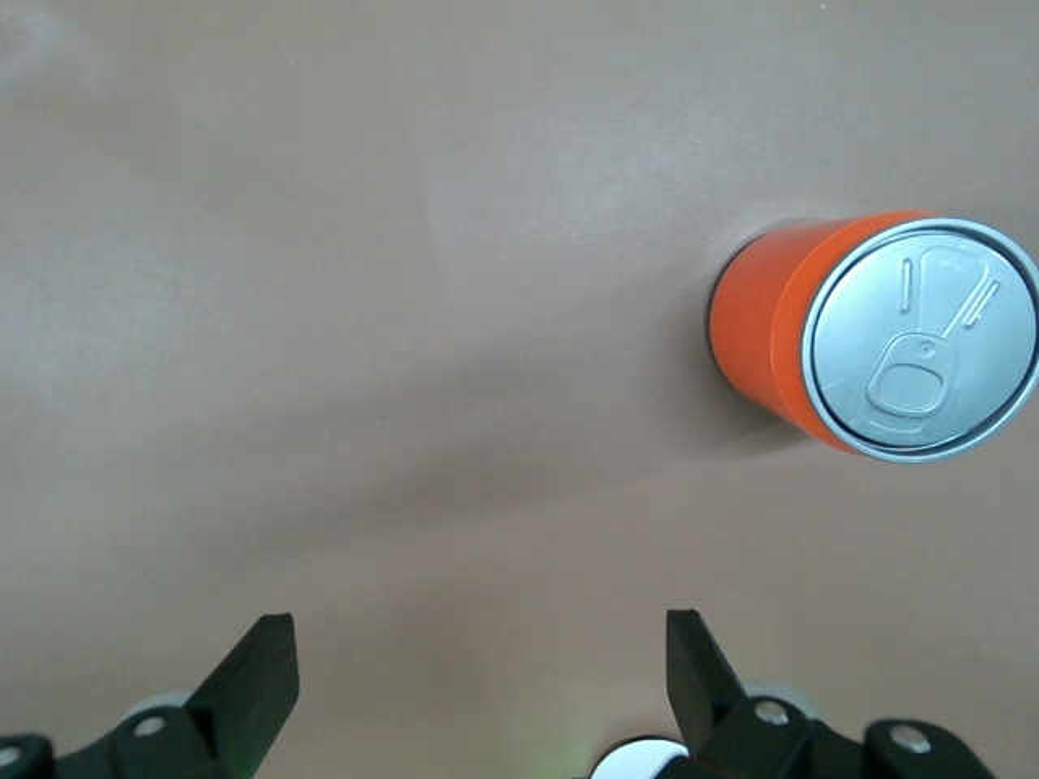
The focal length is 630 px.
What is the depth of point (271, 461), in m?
0.66
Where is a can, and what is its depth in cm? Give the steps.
Pixel: (882, 331)
Edge pixels: (874, 215), (874, 456)
Size in pixels = 456 − 215 = 241 px
Real size ≈ 16.6 cm
Distance = focal length × real size / size in pixels = 630 × 16.6 / 241 = 43.4 cm
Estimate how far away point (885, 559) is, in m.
0.67
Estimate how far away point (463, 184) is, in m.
0.60
